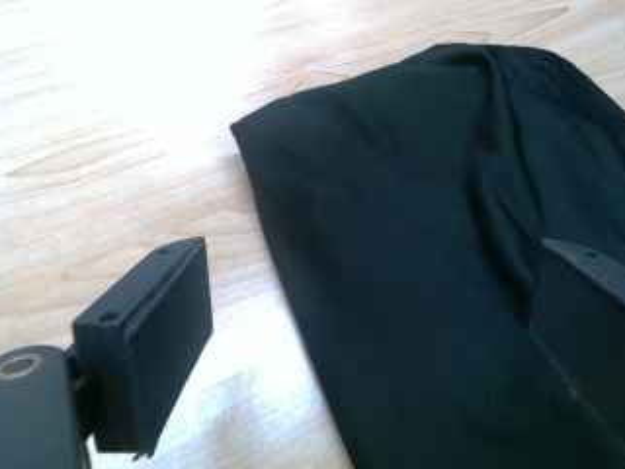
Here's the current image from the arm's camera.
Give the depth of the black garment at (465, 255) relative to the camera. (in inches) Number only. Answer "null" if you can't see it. 5.6
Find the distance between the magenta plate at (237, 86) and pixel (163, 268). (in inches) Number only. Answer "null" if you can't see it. null
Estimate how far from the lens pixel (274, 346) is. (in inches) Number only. 5.6
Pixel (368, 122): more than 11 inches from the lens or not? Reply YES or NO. NO
